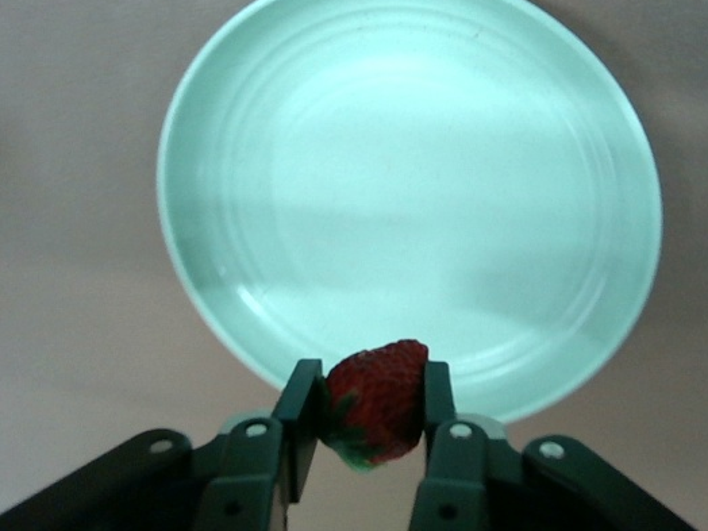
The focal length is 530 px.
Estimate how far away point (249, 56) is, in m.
0.202
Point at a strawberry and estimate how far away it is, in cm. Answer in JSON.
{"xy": [376, 403], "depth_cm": 13.8}
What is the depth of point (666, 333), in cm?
23.0
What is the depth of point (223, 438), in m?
0.121
